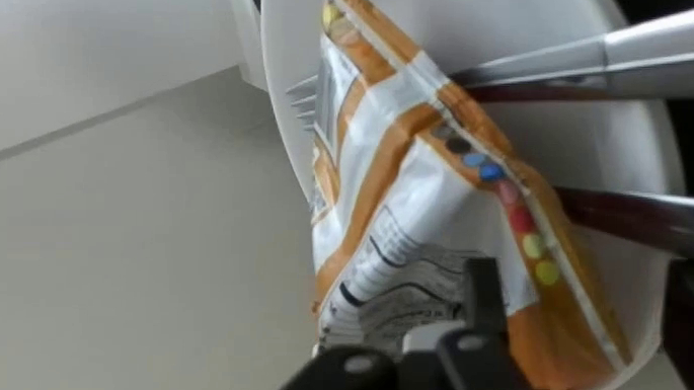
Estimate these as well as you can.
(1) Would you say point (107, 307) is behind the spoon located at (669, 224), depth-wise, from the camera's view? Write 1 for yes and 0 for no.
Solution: 1
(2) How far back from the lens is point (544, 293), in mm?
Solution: It's 163 millimetres away.
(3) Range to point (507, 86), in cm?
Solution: Roughly 18.0 centimetres from the viewpoint.
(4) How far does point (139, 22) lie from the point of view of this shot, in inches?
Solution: Estimated at 26.8 inches.
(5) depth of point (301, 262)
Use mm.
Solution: Roughly 929 millimetres.
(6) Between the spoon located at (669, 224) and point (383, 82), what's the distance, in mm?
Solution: Straight line: 76 millimetres.
